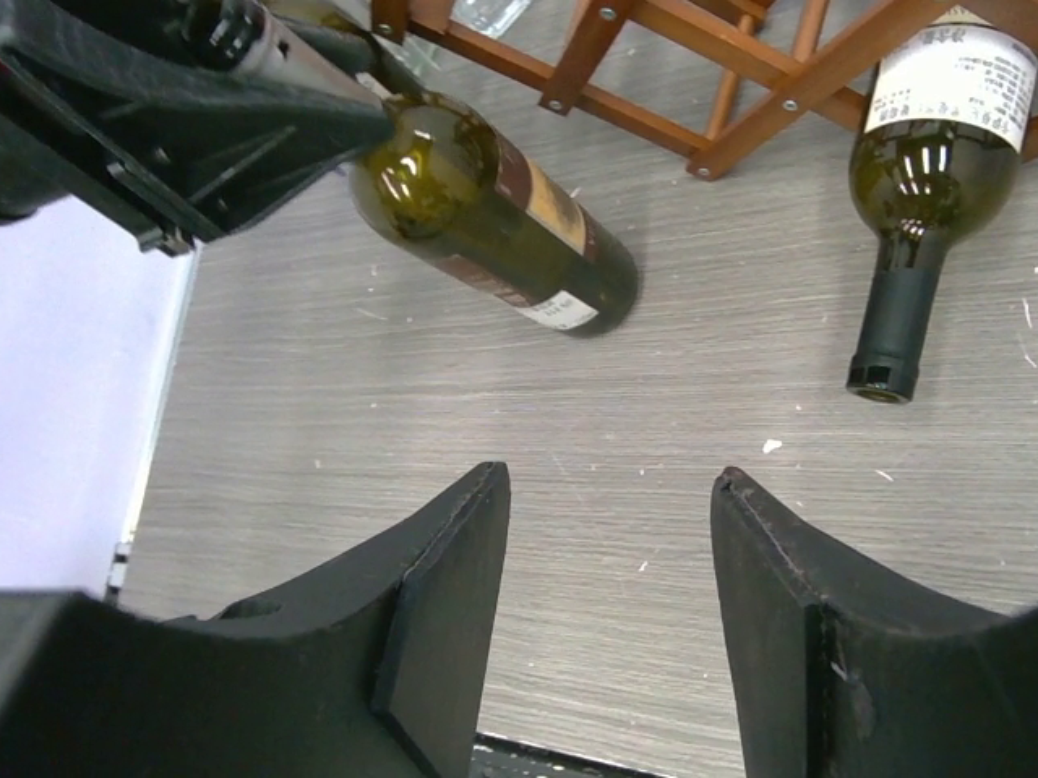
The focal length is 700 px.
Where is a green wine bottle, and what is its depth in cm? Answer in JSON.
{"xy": [458, 198], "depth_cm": 32.2}
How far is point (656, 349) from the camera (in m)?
0.461
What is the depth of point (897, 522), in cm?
37.5
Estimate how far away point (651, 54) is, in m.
0.519
